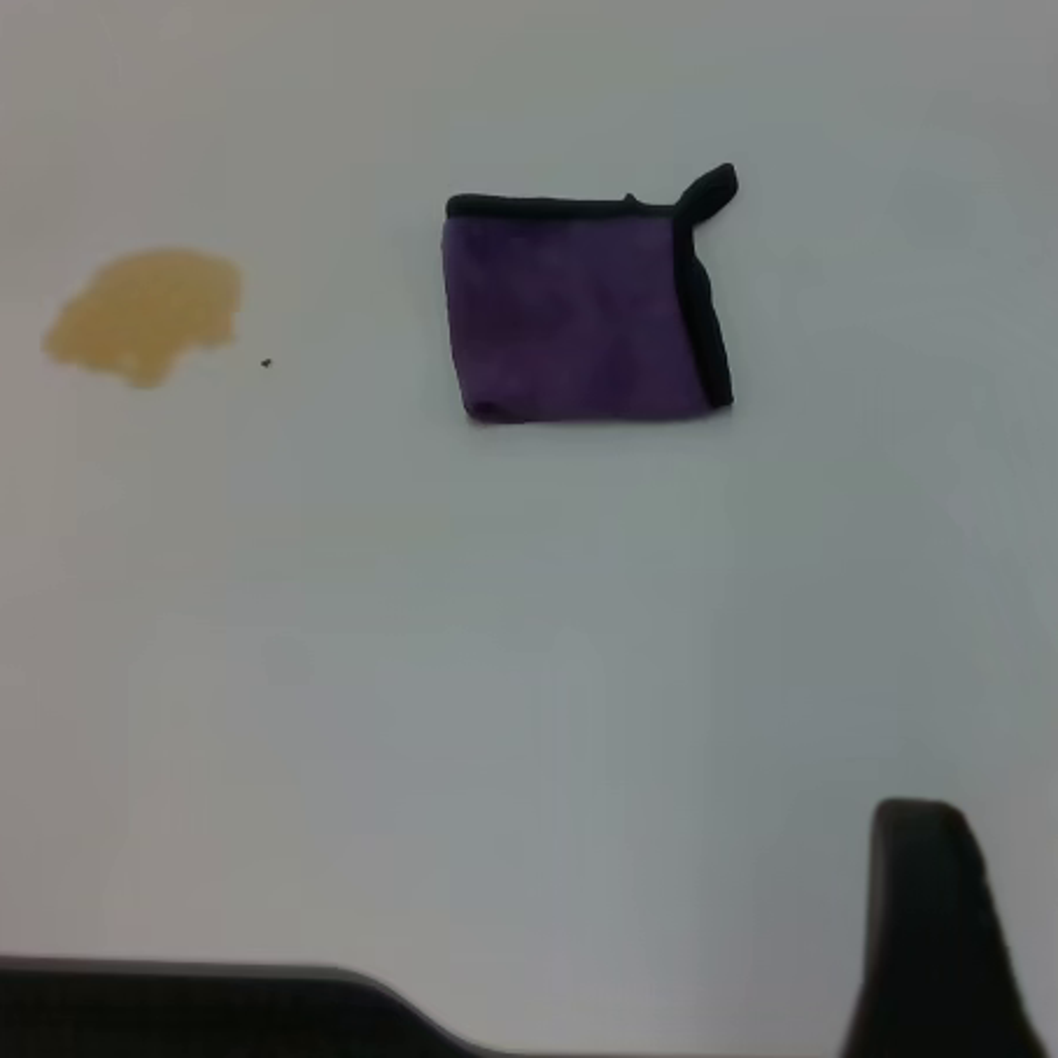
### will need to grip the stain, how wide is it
around 3.1 inches

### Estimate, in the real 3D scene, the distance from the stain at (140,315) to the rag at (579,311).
around 7.3 inches

